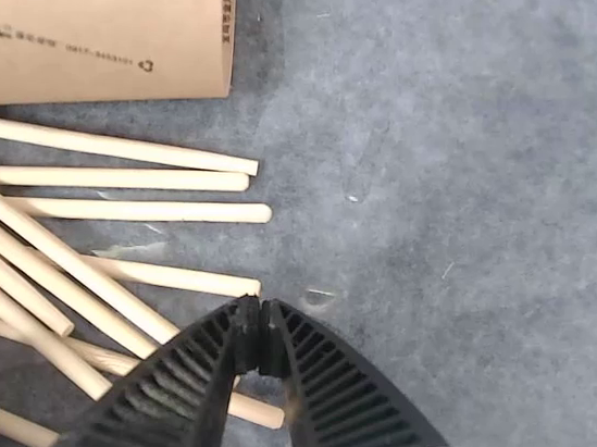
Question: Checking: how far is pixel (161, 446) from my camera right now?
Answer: 8 cm

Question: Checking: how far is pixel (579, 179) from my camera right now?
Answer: 14 cm

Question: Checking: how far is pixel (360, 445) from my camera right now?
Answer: 8 cm

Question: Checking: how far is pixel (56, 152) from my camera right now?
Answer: 15 cm

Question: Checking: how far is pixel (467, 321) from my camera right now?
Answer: 14 cm

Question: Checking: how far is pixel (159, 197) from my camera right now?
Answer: 15 cm

